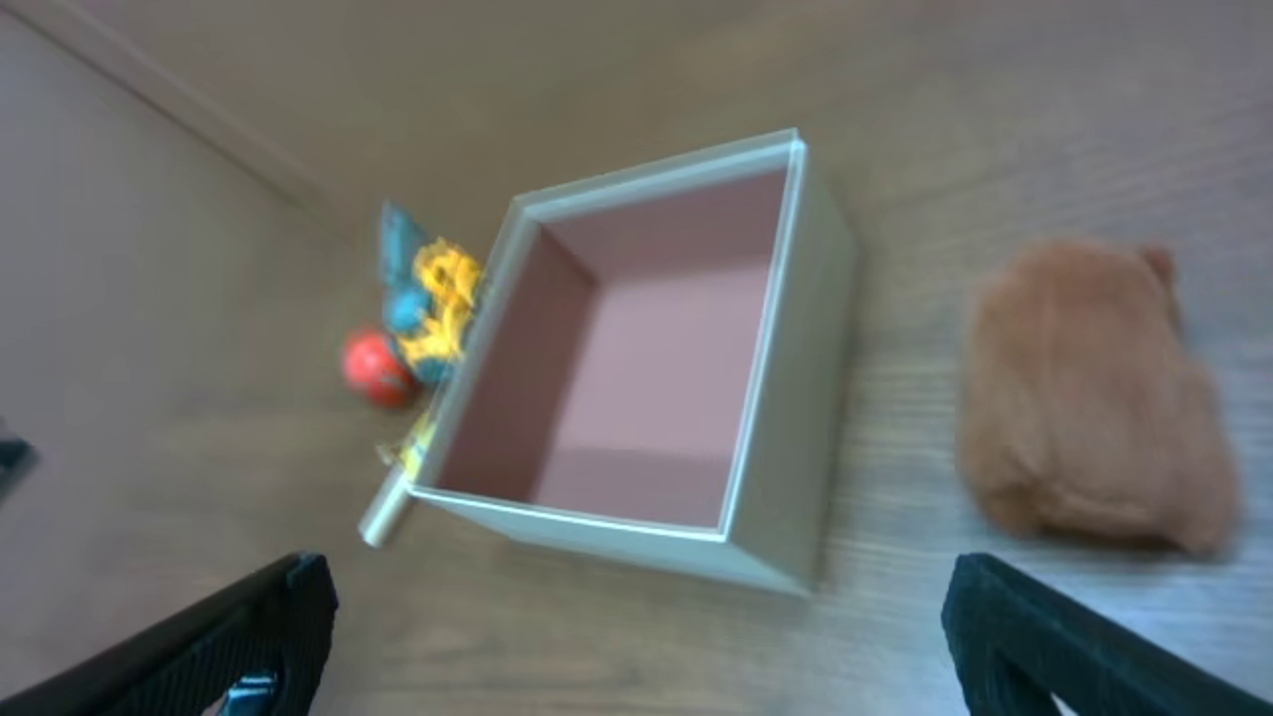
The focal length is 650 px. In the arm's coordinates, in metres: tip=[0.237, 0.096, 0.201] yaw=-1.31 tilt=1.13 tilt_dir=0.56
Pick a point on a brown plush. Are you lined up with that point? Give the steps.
Brown plush: at (1094, 444)
Spot straight below the gripper: below the image
Gap right in the image ≈ 0.080 m
Gap up in the image ≈ 0.069 m
Image right, in the arm's axes = (cos(yaw), sin(yaw)) = (cos(-1.31), sin(-1.31)) = (0.258, -0.966)
Image up, in the arm's axes = (-sin(yaw), cos(yaw)) = (0.966, 0.258)
Move = gap right × image right + gap up × image up = 0.080 × (0.258, -0.966) + 0.069 × (0.966, 0.258) = (0.087, -0.059) m
Target = tip + move = (0.237, 0.096) + (0.087, -0.059) = (0.324, 0.037) m
Distance to move = √(0.087² + (-0.059)²) = 0.105 m
Lined up (within 0.02 m)? 0.105 ≥ 0.02, so no
